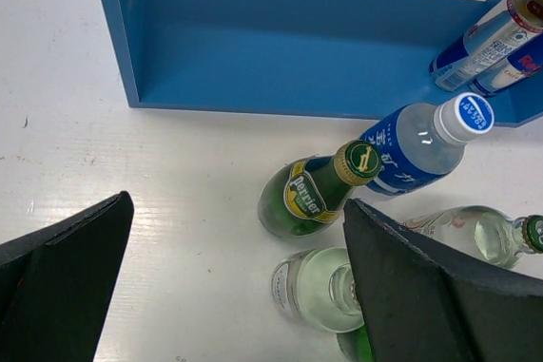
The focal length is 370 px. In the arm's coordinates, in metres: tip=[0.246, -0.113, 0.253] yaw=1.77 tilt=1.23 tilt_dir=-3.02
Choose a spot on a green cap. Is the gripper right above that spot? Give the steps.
Green cap: pixel (539, 230)
Where the gripper would land: (192, 257)
Offset right in the picture ≈ 0.235 m
Offset up in the picture ≈ 0.011 m
Picture right, in the arm's axes = (cos(yaw), sin(yaw)) = (cos(1.77), sin(1.77)) = (-0.198, 0.980)
Picture up, in the arm's axes = (-sin(yaw), cos(yaw)) = (-0.980, -0.198)
Move = offset right × picture right + offset up × picture up = 0.235 × (-0.198, 0.980) + 0.011 × (-0.980, -0.198) = (-0.057, 0.228) m
New position = tip + move = (0.246, -0.113) + (-0.057, 0.228) = (0.189, 0.115) m
Distance to move = √((-0.057)² + 0.228²) = 0.235 m
Lined up (within 0.02 m)? 0.235 ≥ 0.02, so no
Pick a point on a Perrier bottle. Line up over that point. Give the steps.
Perrier bottle: pixel (302, 200)
Where the gripper would land: (192, 257)
Offset right in the picture ≈ 0.074 m
Offset up in the picture ≈ 0.034 m
Picture right, in the arm's axes = (cos(yaw), sin(yaw)) = (cos(1.77), sin(1.77)) = (-0.198, 0.980)
Picture up, in the arm's axes = (-sin(yaw), cos(yaw)) = (-0.980, -0.198)
Move = offset right × picture right + offset up × picture up = 0.074 × (-0.198, 0.980) + 0.034 × (-0.980, -0.198) = (-0.048, 0.066) m
New position = tip + move = (0.246, -0.113) + (-0.048, 0.066) = (0.198, -0.047) m
Distance to move = √((-0.048)² + 0.066²) = 0.082 m
Lined up before moving (within 0.02 m)? 0.082 ≥ 0.02, so no
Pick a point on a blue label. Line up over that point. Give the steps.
Blue label: pixel (399, 177)
Where the gripper would land: (192, 257)
Offset right in the picture ≈ 0.146 m
Offset up in the picture ≈ 0.052 m
Picture right, in the arm's axes = (cos(yaw), sin(yaw)) = (cos(1.77), sin(1.77)) = (-0.198, 0.980)
Picture up, in the arm's axes = (-sin(yaw), cos(yaw)) = (-0.980, -0.198)
Move = offset right × picture right + offset up × picture up = 0.146 × (-0.198, 0.980) + 0.052 × (-0.980, -0.198) = (-0.080, 0.133) m
New position = tip + move = (0.246, -0.113) + (-0.080, 0.133) = (0.166, 0.020) m
Distance to move = √((-0.080)² + 0.133²) = 0.155 m
Lined up before moving (within 0.02 m)? 0.155 ≥ 0.02, so no
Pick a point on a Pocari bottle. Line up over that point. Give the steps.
Pocari bottle: pixel (420, 140)
Where the gripper would land: (192, 257)
Offset right in the picture ≈ 0.144 m
Offset up in the picture ≈ 0.070 m
Picture right, in the arm's axes = (cos(yaw), sin(yaw)) = (cos(1.77), sin(1.77)) = (-0.198, 0.980)
Picture up, in the arm's axes = (-sin(yaw), cos(yaw)) = (-0.980, -0.198)
Move = offset right × picture right + offset up × picture up = 0.144 × (-0.198, 0.980) + 0.070 × (-0.980, -0.198) = (-0.097, 0.127) m
New position = tip + move = (0.246, -0.113) + (-0.097, 0.127) = (0.149, 0.014) m
Distance to move = √((-0.097)² + 0.127²) = 0.160 m
Lined up before moving (within 0.02 m)? 0.160 ≥ 0.02, so no
